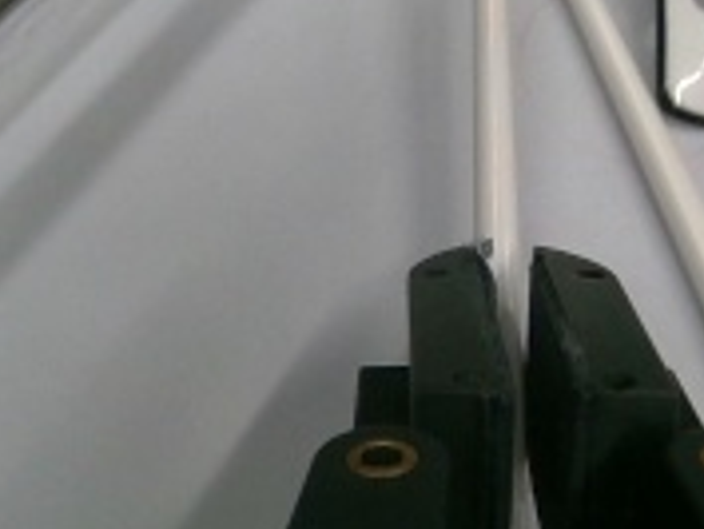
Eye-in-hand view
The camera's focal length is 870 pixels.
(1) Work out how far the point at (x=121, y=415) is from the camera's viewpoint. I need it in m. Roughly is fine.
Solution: 0.12 m.
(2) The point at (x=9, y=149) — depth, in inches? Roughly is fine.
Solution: 6 in.
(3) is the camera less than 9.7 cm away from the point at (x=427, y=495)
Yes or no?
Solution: Yes.
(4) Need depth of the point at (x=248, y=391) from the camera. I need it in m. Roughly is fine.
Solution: 0.12 m.
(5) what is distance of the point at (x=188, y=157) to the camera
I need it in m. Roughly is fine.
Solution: 0.14 m.
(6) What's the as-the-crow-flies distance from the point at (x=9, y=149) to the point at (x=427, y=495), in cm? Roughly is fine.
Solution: 10 cm.
